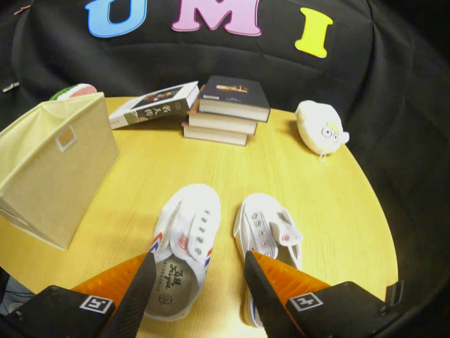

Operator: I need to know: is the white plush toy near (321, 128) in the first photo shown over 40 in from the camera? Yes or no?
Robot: No.
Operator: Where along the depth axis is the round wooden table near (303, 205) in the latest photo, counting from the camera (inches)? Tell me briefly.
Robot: Maybe 14.6 in.
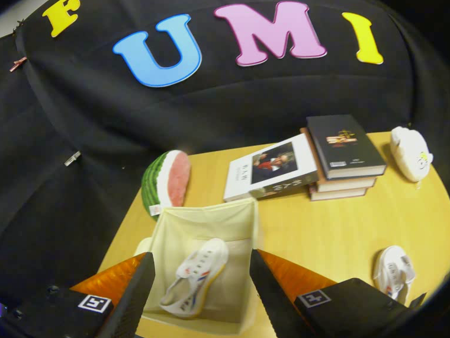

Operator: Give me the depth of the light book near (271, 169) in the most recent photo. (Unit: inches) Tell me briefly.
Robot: Estimated at 20.0 in.
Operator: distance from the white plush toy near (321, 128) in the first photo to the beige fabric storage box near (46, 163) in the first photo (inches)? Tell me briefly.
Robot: Around 23.7 in, point to point.
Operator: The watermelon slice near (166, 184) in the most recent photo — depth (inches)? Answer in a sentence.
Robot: The depth is 21.4 in.
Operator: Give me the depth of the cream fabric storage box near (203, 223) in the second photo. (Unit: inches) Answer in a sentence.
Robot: The cream fabric storage box near (203, 223) in the second photo sits about 14.7 in away.
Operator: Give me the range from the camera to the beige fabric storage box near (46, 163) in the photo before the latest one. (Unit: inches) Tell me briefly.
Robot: 6.6 in.
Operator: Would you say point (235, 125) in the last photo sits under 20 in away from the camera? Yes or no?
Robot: No.
